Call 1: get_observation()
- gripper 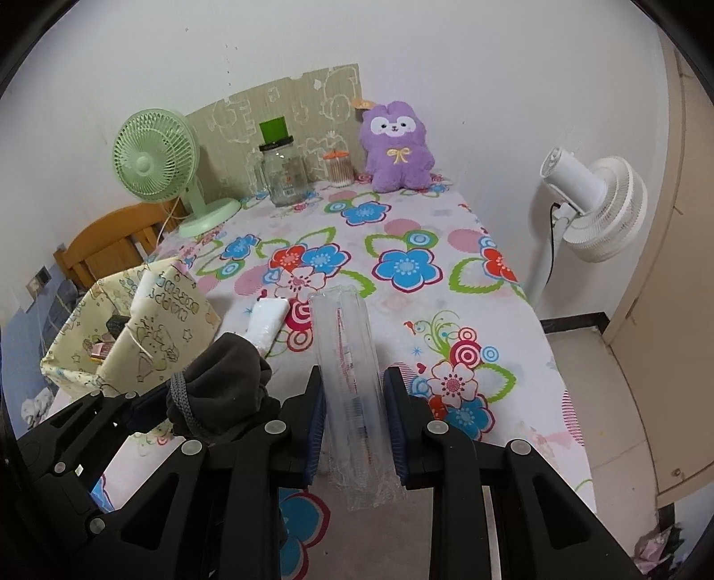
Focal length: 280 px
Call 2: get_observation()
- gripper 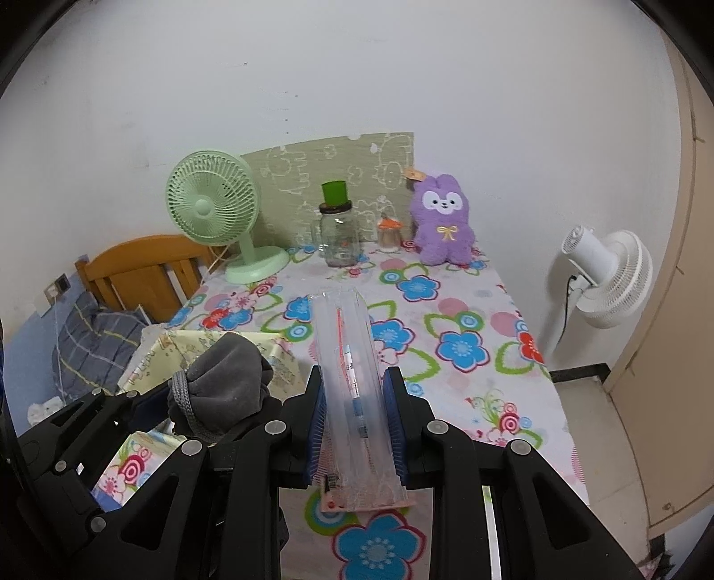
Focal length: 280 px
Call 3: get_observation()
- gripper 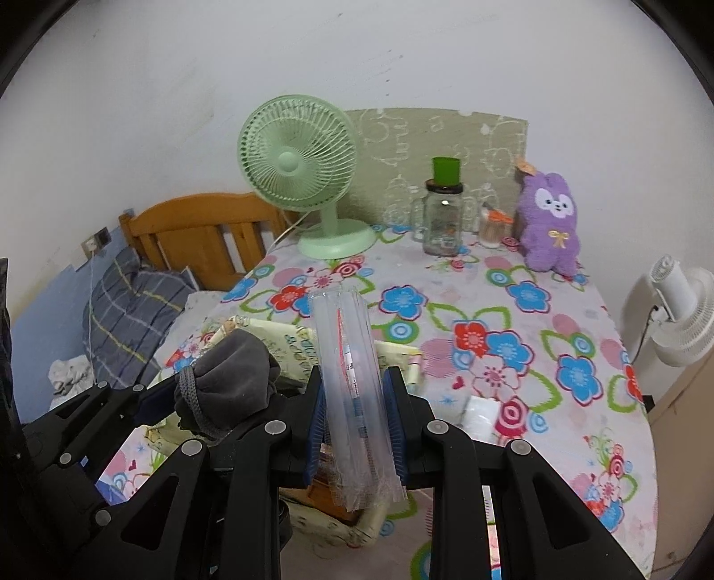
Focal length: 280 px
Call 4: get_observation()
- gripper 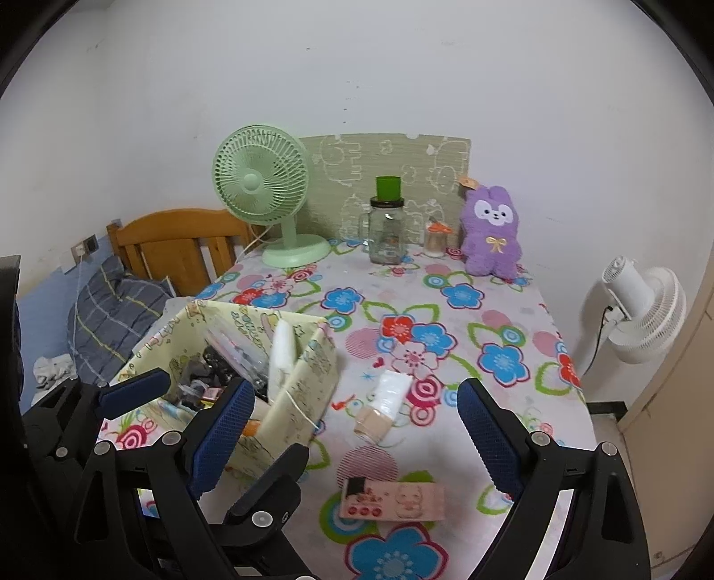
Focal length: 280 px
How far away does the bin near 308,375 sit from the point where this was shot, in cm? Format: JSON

{"estimate_cm": 23.8}

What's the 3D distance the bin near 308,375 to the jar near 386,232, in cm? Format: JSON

{"estimate_cm": 39.3}

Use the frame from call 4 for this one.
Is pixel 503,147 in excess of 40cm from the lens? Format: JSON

{"estimate": true}

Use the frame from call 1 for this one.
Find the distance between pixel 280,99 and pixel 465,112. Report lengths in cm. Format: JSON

{"estimate_cm": 43.5}

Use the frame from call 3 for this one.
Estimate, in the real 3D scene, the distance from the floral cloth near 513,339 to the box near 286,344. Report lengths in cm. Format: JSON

{"estimate_cm": 29.5}

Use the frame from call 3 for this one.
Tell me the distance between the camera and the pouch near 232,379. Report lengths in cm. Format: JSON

{"estimate_cm": 11.8}

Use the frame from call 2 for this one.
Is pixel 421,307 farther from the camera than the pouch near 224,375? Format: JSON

{"estimate": true}

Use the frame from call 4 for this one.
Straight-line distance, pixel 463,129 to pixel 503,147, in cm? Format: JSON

{"estimate_cm": 10.3}

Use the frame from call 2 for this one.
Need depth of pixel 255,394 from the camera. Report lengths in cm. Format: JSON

{"estimate_cm": 11.8}

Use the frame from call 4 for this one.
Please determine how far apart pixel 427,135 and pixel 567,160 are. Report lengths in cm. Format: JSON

{"estimate_cm": 37.0}

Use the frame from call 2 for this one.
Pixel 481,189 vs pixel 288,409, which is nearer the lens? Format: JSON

{"estimate": "pixel 288,409"}

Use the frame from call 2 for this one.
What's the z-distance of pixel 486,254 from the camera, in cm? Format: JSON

{"estimate_cm": 71.1}

